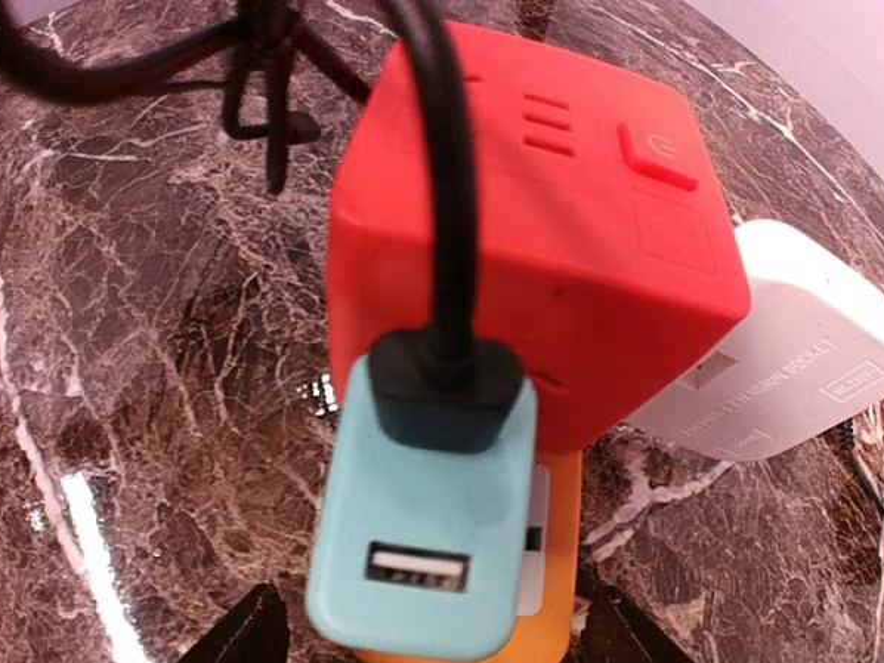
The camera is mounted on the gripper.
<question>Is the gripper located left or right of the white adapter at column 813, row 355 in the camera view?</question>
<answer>left</answer>
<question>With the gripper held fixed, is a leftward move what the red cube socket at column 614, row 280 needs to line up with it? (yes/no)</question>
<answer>yes</answer>
